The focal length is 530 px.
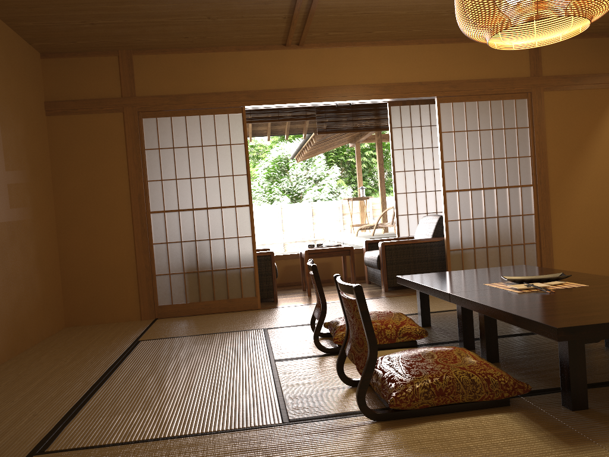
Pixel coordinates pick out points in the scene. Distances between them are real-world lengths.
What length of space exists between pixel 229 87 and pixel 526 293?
134 inches

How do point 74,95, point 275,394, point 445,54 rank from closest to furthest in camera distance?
point 275,394
point 74,95
point 445,54

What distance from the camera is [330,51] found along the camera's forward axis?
16.7 ft

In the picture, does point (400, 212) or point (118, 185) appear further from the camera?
point (400, 212)

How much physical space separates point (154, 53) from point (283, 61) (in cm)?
119

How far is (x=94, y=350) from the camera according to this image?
3767 millimetres

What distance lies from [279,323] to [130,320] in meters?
1.57

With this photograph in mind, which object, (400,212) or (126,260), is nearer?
(126,260)

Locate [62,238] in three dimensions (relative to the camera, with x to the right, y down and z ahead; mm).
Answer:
(-2216, -7, 4832)

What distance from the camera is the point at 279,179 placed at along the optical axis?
57.2 feet

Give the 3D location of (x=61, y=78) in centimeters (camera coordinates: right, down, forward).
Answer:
(-221, -146, 480)

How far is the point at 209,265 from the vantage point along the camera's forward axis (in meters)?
7.87

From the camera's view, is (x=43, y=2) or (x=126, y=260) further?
(x=126, y=260)

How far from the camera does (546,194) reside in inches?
211

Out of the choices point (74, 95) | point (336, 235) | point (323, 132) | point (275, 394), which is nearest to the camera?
point (275, 394)

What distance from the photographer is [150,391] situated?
270 centimetres

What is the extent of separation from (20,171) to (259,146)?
66.2 feet

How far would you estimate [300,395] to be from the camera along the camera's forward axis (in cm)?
246

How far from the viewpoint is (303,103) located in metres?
5.06

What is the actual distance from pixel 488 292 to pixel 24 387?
2609 mm

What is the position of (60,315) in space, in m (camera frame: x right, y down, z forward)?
(-2.20, 0.69, 4.77)

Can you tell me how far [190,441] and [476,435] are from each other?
1.06 metres

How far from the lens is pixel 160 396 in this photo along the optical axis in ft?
8.57
